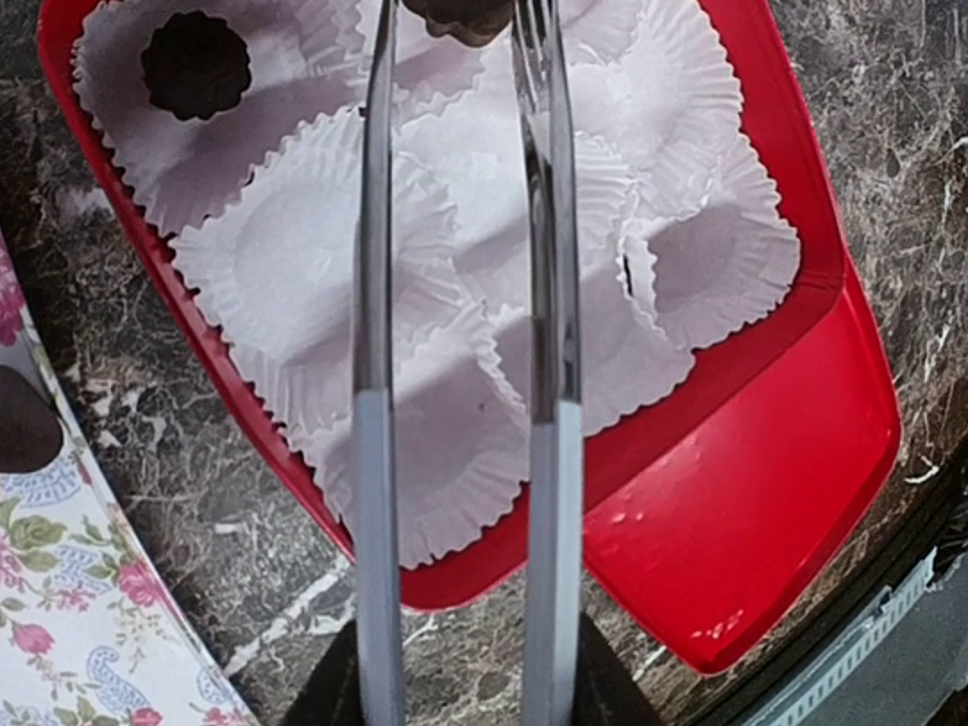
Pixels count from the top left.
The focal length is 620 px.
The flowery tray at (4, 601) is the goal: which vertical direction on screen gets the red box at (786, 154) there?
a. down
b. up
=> a
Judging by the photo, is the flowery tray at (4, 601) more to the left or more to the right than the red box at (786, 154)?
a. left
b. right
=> a
